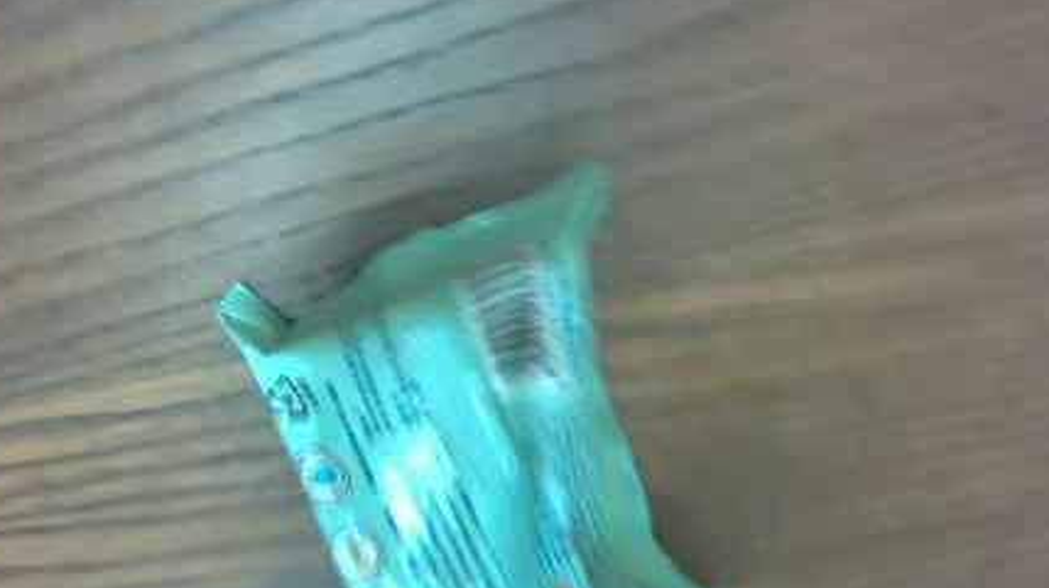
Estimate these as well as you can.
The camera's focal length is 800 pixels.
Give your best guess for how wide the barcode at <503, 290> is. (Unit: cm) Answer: 1.4cm
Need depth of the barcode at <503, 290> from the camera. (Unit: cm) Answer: 14.3cm
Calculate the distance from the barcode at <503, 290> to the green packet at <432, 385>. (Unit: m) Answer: 0.022m
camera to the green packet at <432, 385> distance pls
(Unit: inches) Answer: 5.8in
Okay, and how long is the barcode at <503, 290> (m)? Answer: 0.022m
